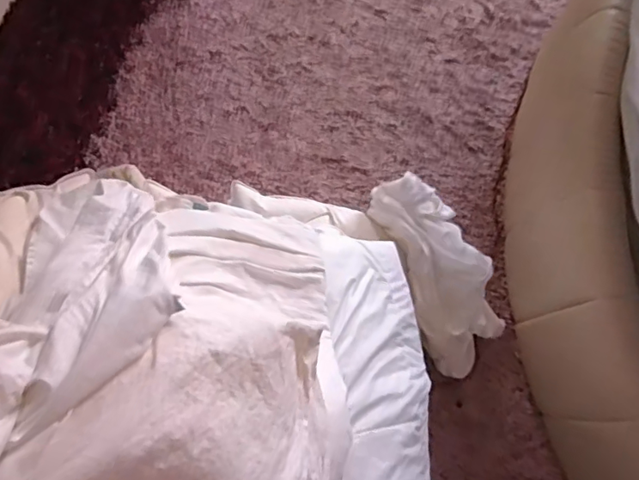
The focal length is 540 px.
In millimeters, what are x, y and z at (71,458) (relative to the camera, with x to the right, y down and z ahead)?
(-236, 208, 501)

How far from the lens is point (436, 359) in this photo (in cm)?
112.0

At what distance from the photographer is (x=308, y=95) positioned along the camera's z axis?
1.332m

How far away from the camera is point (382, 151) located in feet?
4.226

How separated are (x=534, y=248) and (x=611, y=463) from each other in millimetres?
406

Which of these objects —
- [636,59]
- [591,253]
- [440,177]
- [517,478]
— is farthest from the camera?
[440,177]

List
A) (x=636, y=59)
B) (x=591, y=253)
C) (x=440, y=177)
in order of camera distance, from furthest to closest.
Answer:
1. (x=440, y=177)
2. (x=591, y=253)
3. (x=636, y=59)

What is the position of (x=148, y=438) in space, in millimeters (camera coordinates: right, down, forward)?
(-171, 197, 529)

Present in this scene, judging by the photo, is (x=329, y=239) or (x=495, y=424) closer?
(x=329, y=239)

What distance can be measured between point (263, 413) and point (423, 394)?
0.385 metres

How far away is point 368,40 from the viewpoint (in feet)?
4.497

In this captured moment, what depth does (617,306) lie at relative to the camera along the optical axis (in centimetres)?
91.0

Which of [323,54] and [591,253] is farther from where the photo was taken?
[323,54]

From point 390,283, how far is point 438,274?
13.2 centimetres

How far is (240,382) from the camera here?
59.5cm

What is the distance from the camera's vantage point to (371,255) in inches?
38.97

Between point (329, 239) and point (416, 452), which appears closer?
point (416, 452)

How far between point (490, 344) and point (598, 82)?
55.4 centimetres

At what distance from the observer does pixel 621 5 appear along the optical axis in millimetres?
1005

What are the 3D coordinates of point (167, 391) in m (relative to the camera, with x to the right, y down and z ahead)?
(-0.158, 0.158, 0.554)

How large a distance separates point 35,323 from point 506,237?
3.134 ft

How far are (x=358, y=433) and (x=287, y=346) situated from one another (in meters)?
0.212

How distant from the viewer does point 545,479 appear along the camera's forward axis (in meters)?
1.087
